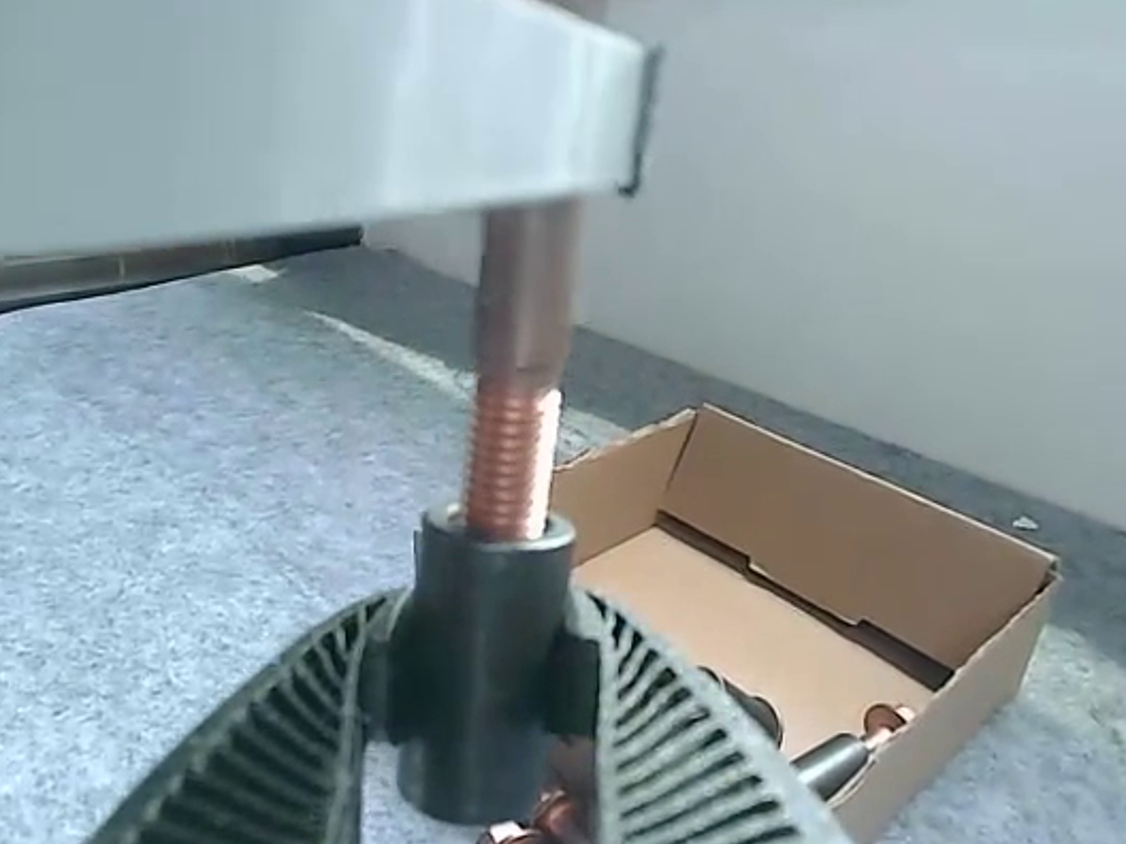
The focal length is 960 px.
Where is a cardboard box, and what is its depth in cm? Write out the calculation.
Location: (802, 576)
Edges: (660, 424), (981, 723)
Span in pixels = sqrt((981 - 660)^2 + (723 - 424)^2) = 439 px
Real span ≈ 16.0 cm
Distance from the camera = focal length * real span / span in pixels = 960 * 16.0 / 439 = 35.0 cm
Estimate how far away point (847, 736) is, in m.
0.29
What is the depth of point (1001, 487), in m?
0.47
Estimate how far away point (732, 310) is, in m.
0.55
